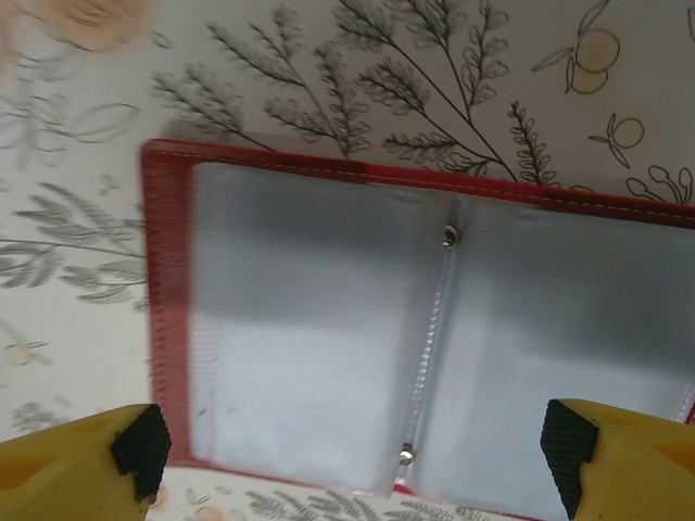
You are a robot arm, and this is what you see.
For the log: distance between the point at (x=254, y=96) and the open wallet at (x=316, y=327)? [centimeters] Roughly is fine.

6 cm

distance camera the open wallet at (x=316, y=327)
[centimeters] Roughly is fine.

12 cm

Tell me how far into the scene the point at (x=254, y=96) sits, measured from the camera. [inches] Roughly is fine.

4 in

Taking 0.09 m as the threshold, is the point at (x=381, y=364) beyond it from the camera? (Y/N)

Y

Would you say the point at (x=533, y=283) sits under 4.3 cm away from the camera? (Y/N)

N

